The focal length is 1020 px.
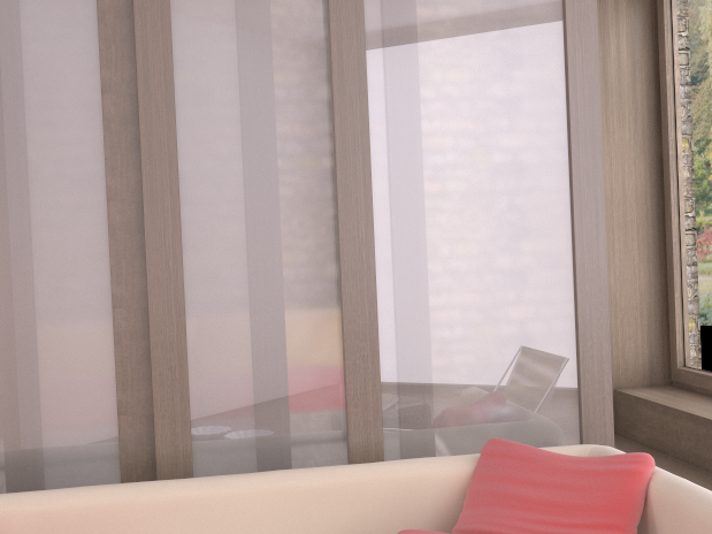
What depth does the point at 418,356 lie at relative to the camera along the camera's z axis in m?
2.93

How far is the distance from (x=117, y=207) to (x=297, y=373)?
686 mm

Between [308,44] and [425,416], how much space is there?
1.12m

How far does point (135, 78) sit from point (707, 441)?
10.2 ft

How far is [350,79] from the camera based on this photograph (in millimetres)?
2872

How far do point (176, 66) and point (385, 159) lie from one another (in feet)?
2.10

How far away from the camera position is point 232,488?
2593 millimetres

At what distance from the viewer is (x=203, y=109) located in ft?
9.40

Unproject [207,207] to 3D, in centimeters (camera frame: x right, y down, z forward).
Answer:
(-42, -17, 287)

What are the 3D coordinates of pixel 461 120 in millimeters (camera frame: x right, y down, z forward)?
(306, -424, 2944)

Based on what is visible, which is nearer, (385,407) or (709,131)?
(385,407)

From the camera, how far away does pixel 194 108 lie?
2861 mm

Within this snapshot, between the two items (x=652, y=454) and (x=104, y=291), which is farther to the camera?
(x=652, y=454)

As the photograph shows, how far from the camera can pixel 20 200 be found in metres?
2.83

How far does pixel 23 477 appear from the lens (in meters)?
2.84

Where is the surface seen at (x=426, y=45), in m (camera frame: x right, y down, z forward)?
(0.20, -0.63, 2.92)

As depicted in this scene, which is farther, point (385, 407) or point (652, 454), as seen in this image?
point (652, 454)

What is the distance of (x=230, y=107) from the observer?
2.88m

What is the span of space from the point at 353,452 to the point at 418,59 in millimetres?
1136

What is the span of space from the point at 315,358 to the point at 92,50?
1067 millimetres

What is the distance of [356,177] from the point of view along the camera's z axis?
9.45 ft
